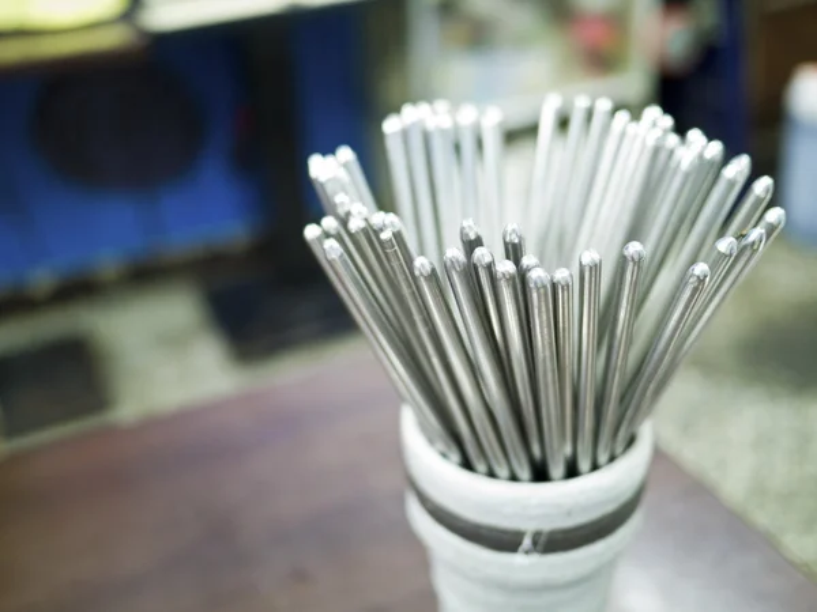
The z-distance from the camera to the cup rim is 47.3 cm.
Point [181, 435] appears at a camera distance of 69.0 cm.
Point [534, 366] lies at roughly 45.2 cm from the camera.
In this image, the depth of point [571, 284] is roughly 43.0 cm.
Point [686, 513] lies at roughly 62.0 cm from the camera.
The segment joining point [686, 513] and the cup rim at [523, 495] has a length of 16.8 cm.
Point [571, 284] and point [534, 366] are 3.4 cm apart.
